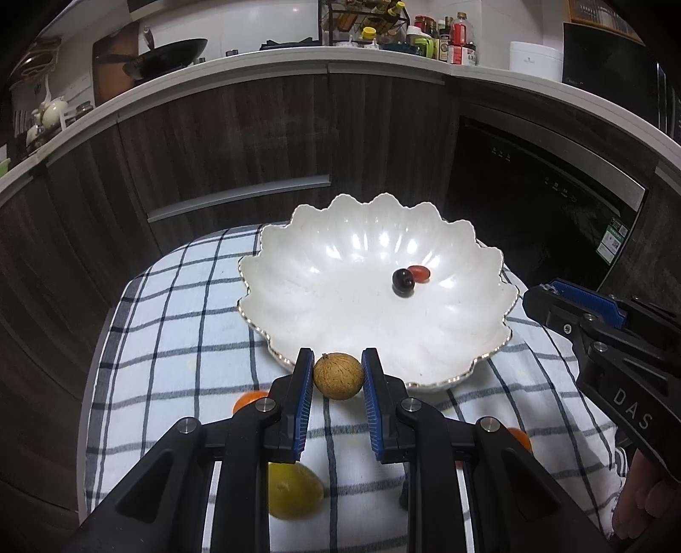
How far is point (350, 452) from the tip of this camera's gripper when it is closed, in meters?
0.11

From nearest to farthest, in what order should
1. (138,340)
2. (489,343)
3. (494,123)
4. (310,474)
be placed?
(310,474), (489,343), (138,340), (494,123)

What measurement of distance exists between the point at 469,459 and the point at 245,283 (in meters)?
0.23

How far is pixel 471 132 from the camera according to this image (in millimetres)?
582

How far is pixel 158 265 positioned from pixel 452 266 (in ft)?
1.43

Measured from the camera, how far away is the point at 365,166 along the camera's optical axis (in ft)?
2.36

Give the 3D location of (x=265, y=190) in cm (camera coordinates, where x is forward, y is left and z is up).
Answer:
(69.3, 20.7, 28.7)

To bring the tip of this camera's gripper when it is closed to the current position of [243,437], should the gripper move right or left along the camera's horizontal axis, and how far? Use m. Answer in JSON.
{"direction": "left", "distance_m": 0.025}

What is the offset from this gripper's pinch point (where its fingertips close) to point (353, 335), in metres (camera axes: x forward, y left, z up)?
(0.133, -0.016, -0.011)

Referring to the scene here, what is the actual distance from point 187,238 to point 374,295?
0.69 m

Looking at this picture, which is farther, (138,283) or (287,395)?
(138,283)

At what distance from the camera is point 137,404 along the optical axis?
19.5cm

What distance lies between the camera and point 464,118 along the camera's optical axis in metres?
0.58

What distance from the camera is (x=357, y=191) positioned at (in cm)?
77.6

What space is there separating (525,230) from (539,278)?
12.4cm

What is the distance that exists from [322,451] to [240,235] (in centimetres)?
34.2

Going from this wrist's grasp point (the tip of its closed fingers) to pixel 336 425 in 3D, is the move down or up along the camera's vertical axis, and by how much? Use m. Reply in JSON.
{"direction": "down", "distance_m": 0.081}

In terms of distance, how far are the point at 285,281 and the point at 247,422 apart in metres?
0.24

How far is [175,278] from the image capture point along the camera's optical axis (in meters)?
0.33

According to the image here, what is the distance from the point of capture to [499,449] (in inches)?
1.98

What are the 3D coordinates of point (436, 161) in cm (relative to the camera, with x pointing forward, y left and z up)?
(75.1, -32.7, 42.7)

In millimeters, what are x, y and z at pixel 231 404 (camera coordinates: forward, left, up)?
(211, 98, -105)

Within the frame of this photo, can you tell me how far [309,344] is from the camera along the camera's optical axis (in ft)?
0.82

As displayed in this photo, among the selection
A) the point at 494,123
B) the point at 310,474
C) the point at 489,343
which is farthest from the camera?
the point at 494,123

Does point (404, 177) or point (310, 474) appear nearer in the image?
point (310, 474)

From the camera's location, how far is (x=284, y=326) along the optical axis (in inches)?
10.03
